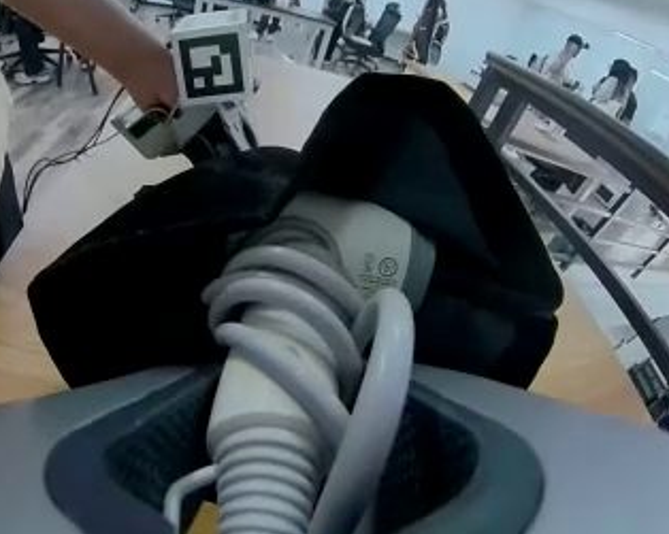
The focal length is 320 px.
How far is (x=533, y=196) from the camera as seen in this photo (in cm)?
72.0

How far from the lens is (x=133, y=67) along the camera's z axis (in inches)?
9.09

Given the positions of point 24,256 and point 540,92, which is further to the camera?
point 540,92

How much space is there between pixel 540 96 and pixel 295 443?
881mm

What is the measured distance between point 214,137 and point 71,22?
18.8 cm

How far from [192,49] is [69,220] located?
0.212 m

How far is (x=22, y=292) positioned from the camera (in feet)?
0.648

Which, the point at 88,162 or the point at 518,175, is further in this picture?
the point at 518,175

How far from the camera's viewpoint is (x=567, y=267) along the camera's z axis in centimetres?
184.6

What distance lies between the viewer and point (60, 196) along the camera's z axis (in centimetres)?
26.9

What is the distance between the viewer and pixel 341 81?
2.944ft

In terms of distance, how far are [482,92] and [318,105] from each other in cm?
54.9

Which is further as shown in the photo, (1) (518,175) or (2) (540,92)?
(1) (518,175)

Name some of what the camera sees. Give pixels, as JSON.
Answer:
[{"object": "bag", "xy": [446, 179]}]

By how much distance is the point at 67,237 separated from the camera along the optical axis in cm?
24.7

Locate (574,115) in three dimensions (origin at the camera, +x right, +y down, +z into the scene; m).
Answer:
(0.530, -0.298, 0.571)

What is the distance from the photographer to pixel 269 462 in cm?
8.1

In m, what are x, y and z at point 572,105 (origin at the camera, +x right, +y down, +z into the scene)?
(0.534, -0.326, 0.573)
